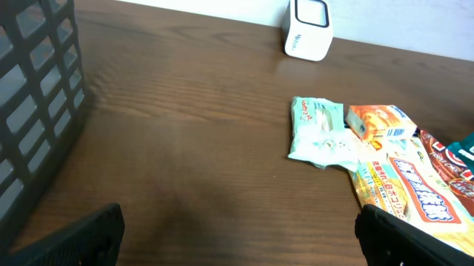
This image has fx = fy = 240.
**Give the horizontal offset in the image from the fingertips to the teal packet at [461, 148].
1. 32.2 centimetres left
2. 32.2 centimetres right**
2.

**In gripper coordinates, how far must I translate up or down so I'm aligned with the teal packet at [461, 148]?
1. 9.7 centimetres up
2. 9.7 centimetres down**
2.

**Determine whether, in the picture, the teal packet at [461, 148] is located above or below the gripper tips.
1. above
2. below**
1.

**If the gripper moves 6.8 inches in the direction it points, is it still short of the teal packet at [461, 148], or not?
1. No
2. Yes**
2.

